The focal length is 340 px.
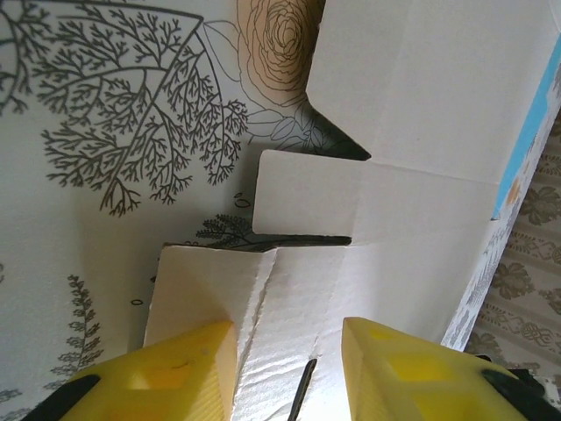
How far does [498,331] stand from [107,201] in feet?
2.368

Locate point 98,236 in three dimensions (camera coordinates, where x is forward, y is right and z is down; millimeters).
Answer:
(75, -41, 6)

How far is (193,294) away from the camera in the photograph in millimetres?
87

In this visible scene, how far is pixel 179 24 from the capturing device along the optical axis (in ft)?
0.241

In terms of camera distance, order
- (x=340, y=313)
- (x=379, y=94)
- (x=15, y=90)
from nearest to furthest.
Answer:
1. (x=15, y=90)
2. (x=379, y=94)
3. (x=340, y=313)

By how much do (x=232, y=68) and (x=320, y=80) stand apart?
2.5cm

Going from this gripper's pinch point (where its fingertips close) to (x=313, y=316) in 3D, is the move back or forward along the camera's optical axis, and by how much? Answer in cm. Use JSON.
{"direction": "forward", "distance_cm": 2.1}

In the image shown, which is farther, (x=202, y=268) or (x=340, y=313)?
(x=340, y=313)

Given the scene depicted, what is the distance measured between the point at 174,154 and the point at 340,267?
64 mm

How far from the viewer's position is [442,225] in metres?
0.177

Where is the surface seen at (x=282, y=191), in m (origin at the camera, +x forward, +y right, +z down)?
(0.095, 0.000, -0.005)

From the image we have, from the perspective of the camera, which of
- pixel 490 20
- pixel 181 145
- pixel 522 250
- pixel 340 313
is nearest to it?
pixel 181 145

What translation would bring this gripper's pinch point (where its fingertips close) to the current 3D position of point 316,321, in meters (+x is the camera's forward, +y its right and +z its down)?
(0.023, 0.009, 0.003)

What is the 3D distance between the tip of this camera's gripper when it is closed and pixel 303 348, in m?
0.028

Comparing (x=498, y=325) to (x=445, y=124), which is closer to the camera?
(x=445, y=124)

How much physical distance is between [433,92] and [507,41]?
0.259 feet

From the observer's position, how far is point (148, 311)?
91mm

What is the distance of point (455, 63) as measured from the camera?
5.27 inches

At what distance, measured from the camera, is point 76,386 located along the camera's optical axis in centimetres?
6.1

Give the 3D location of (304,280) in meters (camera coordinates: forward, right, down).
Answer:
(0.103, 0.006, 0.021)

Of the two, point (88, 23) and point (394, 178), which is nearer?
point (88, 23)

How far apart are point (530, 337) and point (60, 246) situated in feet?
2.381

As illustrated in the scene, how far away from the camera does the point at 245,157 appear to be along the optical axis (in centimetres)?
9.9

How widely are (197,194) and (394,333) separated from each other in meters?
0.060

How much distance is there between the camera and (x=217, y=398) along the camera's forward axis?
0.073 meters

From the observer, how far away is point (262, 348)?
0.336 feet

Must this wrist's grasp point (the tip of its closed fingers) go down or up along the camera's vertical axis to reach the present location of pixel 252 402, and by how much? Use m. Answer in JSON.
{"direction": "down", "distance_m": 0.028}
